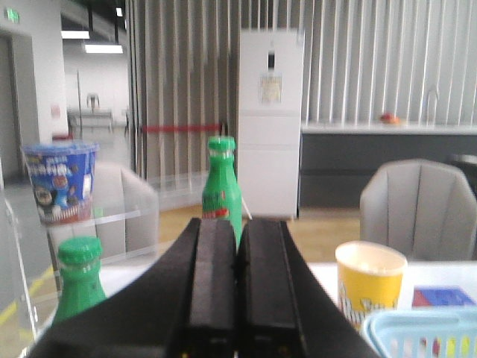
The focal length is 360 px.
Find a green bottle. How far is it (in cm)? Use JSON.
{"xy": [220, 194], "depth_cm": 56.2}
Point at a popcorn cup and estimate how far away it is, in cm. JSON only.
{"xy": [363, 272], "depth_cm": 60.8}
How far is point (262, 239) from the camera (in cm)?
10.1
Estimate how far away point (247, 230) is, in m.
0.105
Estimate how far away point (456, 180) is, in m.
1.608
